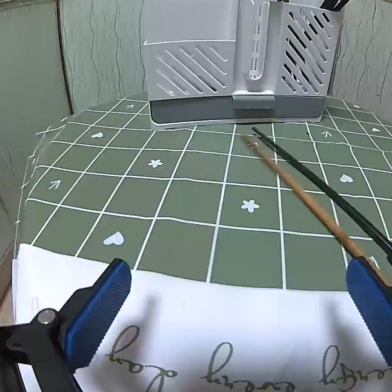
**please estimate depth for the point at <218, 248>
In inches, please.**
about 7.0 in

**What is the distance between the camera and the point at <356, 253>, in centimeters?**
about 16.0 cm

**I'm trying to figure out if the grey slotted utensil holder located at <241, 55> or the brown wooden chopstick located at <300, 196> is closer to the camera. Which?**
the brown wooden chopstick

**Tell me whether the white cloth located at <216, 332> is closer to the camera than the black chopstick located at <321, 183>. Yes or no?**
yes

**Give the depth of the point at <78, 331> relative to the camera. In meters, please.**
about 0.070 m

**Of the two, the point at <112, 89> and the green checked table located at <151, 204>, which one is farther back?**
the point at <112, 89>

